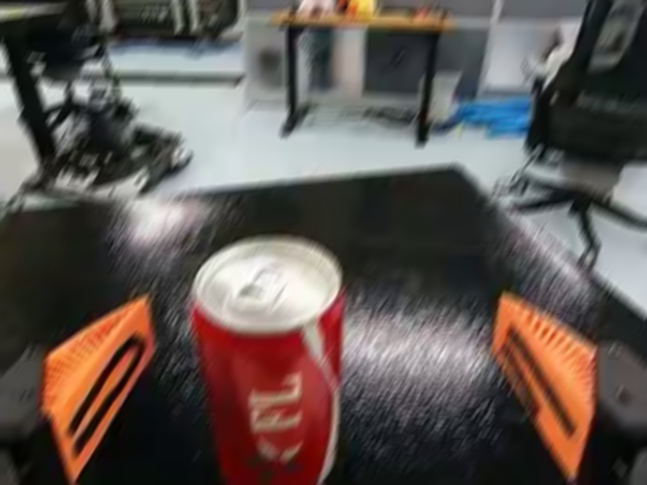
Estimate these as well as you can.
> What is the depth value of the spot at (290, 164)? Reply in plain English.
2.42 m, roughly.
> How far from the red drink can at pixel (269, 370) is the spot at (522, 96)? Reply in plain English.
I'd say 3.41 m.
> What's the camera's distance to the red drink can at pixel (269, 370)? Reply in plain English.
It's 0.16 m away.
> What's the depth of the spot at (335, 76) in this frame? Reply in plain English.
Approximately 3.07 m.
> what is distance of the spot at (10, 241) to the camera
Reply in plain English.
About 0.37 m from the camera.
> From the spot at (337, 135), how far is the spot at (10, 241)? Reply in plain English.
It's about 2.57 m.
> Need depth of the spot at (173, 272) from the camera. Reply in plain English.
Estimated at 0.34 m.
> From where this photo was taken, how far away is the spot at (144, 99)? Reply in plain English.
Approximately 3.40 m.
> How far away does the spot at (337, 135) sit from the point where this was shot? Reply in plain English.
About 2.82 m.
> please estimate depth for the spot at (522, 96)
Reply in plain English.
Estimated at 3.06 m.
